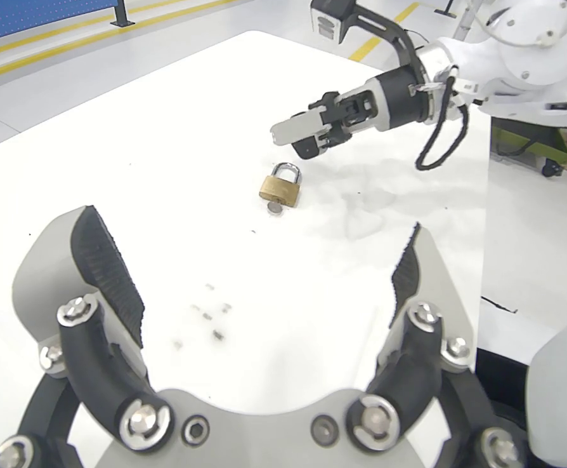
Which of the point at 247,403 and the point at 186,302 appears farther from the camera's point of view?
the point at 186,302

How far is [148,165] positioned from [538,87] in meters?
0.412

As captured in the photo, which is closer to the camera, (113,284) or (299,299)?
(113,284)

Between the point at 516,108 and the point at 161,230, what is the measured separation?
37.0cm

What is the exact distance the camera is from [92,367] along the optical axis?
2.51 inches

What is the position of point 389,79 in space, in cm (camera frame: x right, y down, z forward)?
(10.0, -14.6, 28.0)

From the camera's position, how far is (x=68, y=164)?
0.353 m

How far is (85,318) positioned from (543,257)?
5.781 feet

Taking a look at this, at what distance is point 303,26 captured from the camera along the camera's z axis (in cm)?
279.6

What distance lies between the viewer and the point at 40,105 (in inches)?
55.50

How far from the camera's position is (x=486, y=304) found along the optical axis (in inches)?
25.88

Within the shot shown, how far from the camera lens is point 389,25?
0.882 ft

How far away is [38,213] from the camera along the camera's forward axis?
301 mm

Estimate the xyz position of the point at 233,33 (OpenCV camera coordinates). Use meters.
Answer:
(-0.418, -1.663, 2.393)

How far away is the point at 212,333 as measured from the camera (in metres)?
0.254

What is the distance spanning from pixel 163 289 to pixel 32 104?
5.824ft

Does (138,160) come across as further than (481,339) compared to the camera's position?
No
